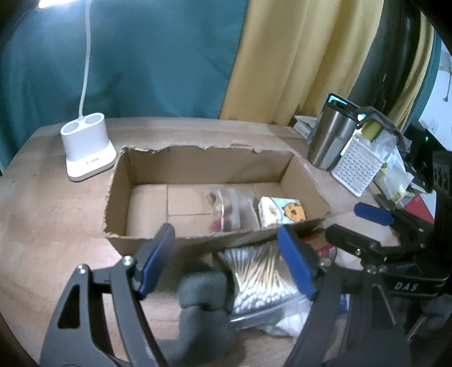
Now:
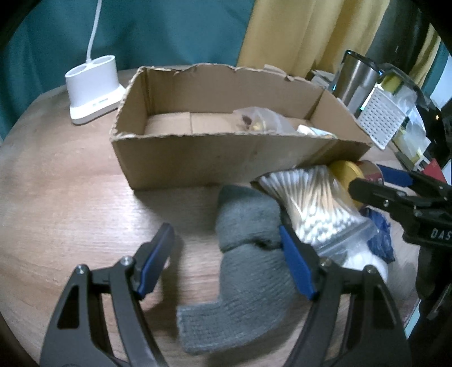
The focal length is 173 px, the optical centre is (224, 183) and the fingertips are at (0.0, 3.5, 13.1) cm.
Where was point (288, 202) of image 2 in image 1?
[234, 275]
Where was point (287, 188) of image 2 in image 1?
[236, 263]
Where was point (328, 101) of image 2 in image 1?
[295, 168]
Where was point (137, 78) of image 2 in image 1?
[120, 159]
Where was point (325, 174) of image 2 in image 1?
[273, 250]
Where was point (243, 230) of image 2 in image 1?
[193, 297]
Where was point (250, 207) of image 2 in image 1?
[199, 281]
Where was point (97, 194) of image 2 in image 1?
[94, 254]
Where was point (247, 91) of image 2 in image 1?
[216, 165]
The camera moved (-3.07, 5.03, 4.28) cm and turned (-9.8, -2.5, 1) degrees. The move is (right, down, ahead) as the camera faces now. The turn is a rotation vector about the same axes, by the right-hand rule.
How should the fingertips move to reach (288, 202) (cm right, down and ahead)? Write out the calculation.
Match in image 1: (234, 275)
Lens distortion: large, but it mostly cancels out here
Without the rotation = (234, 275) rotated by (9.8, 2.5, -1) degrees = (242, 240)
Parallax in x = 242 - 288 = -46 px
Pixels from centre = 242 - 224 = 18 px
Depth = (focal length * move right - pixels from centre * move ahead) / parallax = (173 * (-3.07) - 18 * 4.28) / (-46) = (-531.11 - 77.04) / (-46) = -608.15 / (-46) = 13.2 cm
Right of the camera: about 5.2 cm
Down from the camera: about 1.5 cm
From the fingertips = (right, down, depth) - fingertips = (5.2, 1.5, 13.2) - (0.0, 3.5, 13.1) = (5.2, -2.0, 0.1) cm
If I closed now, would that point be between the fingertips? no
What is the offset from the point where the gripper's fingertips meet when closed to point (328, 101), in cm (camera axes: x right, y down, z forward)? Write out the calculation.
Match in image 1: (295, 168)
Lens distortion: too large to triangulate
Depth by eye: about 20.4 cm
Right of the camera: about 15.6 cm
Down from the camera: about -12.2 cm
From the fingertips = (right, down, depth) - fingertips = (15.6, -12.2, 20.4) - (0.0, 3.5, 13.1) = (15.6, -15.7, 7.3) cm
If I closed now, would that point be between the fingertips? no
